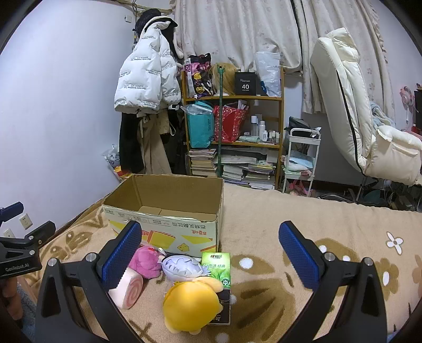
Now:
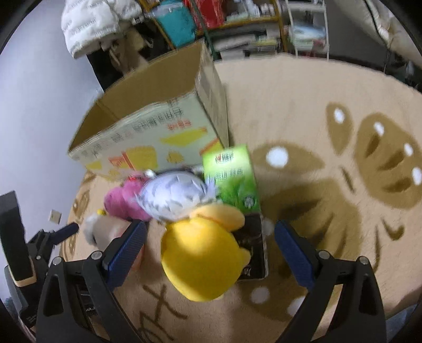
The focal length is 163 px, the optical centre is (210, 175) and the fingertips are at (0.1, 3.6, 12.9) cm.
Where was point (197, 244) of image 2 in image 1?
[195, 294]
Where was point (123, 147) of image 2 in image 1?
[155, 228]
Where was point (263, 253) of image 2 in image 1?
[228, 311]
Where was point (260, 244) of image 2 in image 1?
[228, 305]
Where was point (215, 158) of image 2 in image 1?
[210, 255]
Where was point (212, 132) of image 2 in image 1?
[214, 242]
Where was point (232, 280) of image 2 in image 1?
[209, 319]
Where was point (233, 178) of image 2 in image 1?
[218, 268]
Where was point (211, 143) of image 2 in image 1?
[210, 247]
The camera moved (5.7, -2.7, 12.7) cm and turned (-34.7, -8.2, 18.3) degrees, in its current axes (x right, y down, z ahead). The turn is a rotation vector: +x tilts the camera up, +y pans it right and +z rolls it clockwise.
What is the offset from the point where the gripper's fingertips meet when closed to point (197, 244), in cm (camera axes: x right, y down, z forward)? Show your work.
Match in image 1: (195, 294)
Lens distortion: too large to triangulate
Depth: about 11.8 cm
Right of the camera: about -1.0 cm
Down from the camera: about 5.3 cm
Offset = (right, down, depth) - fingertips = (-1.0, 5.3, 11.8) - (0.1, 3.6, 12.9) = (-1.1, 1.7, -1.1) cm
Between the fingers? maybe
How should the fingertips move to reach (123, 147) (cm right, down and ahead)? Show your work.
Match in image 1: (155, 228)
Lens distortion: too large to triangulate
Depth: about 18.2 cm
Right of the camera: about -10.9 cm
Down from the camera: about -3.5 cm
Offset = (right, down, depth) - fingertips = (-10.9, -3.5, 18.2) - (0.1, 3.6, 12.9) = (-11.0, -7.1, 5.3) cm
Between the fingers? no
